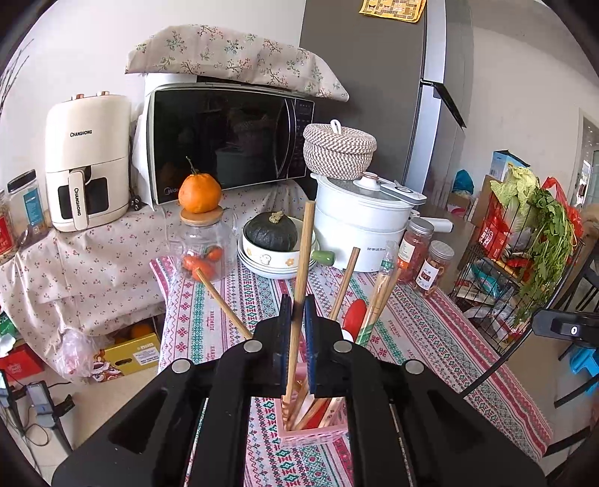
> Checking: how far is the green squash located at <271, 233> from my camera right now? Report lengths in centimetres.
42.4
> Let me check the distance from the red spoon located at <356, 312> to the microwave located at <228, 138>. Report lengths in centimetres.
46.0
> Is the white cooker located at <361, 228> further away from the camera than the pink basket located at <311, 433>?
Yes.
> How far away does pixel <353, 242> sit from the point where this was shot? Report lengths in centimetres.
46.1
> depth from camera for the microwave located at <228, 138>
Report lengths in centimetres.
47.1
